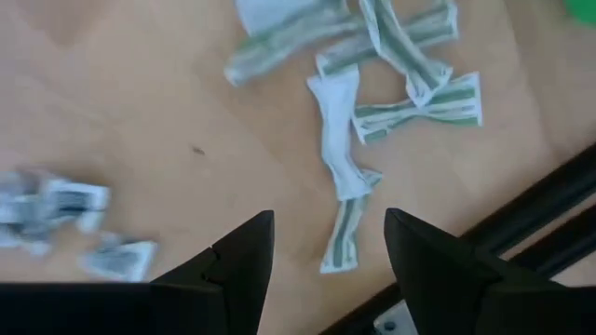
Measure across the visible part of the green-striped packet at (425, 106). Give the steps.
True span ≈ 9.2 cm
Endpoints: (352, 118), (480, 98)
Span in pixels = √((480 - 352)² + (118 - 98)²) = 130 px
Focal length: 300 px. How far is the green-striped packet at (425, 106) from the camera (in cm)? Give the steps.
Depth = focal length · true span / span in pixels = 300 · 9.2 / 130 = 21.2 cm
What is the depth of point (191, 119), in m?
0.192
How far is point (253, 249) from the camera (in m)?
0.075
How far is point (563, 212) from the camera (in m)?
0.248
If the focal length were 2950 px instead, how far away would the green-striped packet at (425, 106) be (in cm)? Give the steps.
Depth = focal length · true span / span in pixels = 2950 · 9.2 / 130 = 208.8 cm
